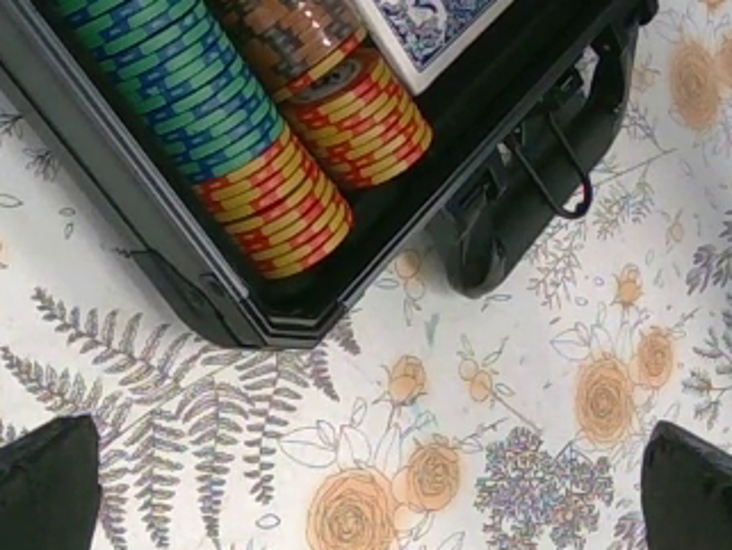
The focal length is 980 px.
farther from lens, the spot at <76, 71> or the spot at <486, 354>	spot at <486, 354>
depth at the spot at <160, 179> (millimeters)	263
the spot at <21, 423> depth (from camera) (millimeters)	284
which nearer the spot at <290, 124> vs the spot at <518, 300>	spot at <290, 124>
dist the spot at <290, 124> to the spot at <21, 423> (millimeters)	122
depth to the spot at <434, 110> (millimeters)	348
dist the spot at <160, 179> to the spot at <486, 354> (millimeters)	180
